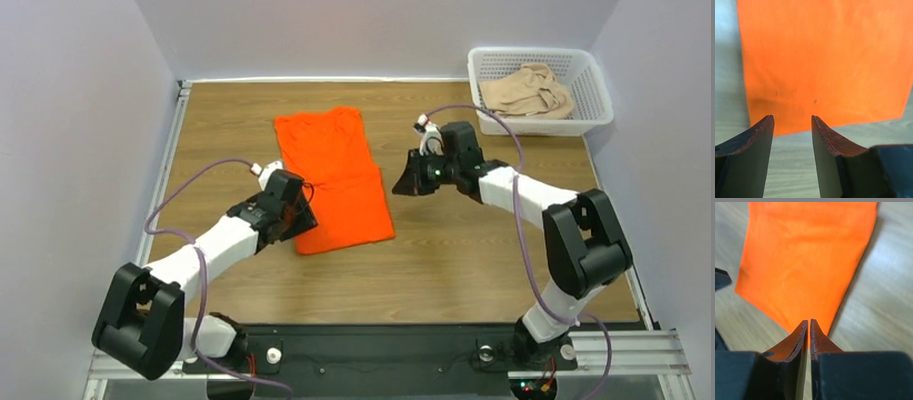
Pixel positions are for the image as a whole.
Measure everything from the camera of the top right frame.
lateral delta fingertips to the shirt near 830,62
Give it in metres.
0.04 metres right.
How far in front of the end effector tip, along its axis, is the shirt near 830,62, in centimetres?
Approx. 8 centimetres.
